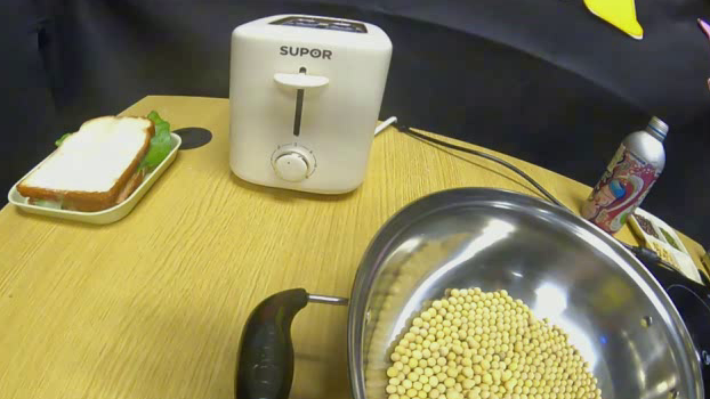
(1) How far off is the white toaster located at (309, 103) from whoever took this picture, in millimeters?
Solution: 252 millimeters
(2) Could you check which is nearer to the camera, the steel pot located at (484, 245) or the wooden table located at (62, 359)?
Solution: The wooden table
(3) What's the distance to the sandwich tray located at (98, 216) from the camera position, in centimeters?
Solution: 21.8 centimeters
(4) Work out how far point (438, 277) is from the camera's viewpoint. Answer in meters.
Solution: 0.235 meters
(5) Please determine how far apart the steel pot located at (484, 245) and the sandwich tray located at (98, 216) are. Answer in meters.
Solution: 0.281 meters
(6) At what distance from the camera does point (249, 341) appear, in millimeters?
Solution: 119 millimeters
